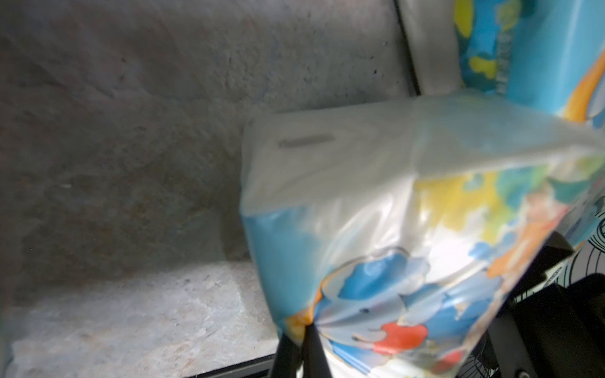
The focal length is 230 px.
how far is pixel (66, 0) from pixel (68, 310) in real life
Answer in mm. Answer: 90 mm
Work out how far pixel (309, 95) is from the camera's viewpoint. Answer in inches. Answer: 3.6 in
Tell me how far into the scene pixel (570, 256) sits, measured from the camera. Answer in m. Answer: 0.147 m
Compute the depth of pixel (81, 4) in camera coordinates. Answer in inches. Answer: 2.1 in
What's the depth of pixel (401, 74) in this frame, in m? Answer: 0.108 m
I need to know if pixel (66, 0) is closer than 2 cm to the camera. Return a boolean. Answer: false
